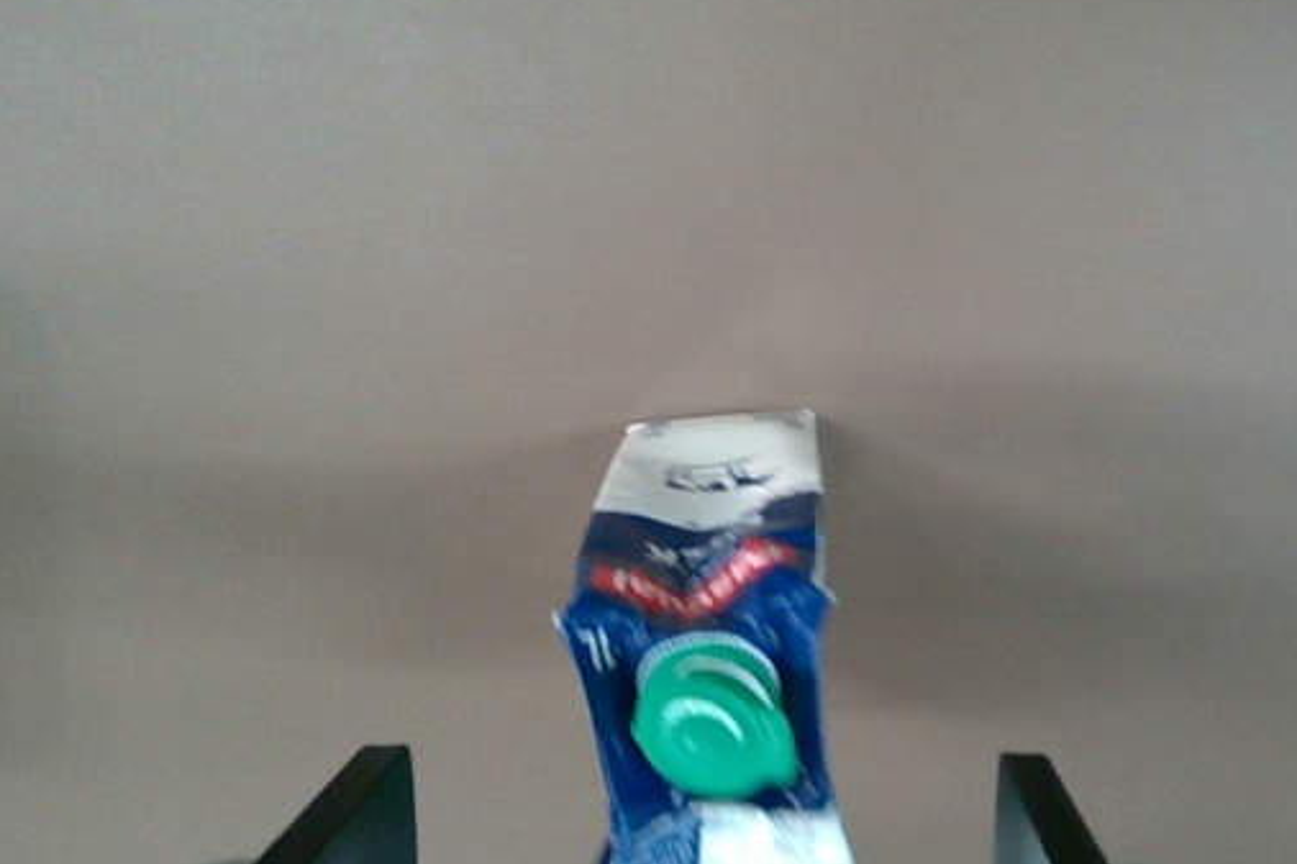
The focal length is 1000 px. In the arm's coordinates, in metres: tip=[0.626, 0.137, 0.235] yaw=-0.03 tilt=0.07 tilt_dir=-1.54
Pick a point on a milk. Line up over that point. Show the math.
Milk: at (711, 672)
Where the gripper would land: (729, 630)
Gap right in the picture ≈ -0.004 m
Gap up in the picture ≈ -0.006 m
Picture right, in the arm's axes = (cos(yaw), sin(yaw)) = (cos(-0.03), sin(-0.03)) = (1.000, -0.030)
Picture up, in the arm's axes = (-sin(yaw), cos(yaw)) = (0.030, 1.000)
Move = gap right · picture right + gap up · picture up = -0.004 · (1.000, -0.030) + (-0.006) · (0.030, 1.000) = (-0.004, -0.006) m
Goal = tip + move = (0.626, 0.137) + (-0.004, -0.006) = (0.622, 0.131) m
Distance to move = √((-0.004)² + (-0.006)²) = 0.007 m
Lined up before moving (within 0.02 m)? 0.007 < 0.02, so yes
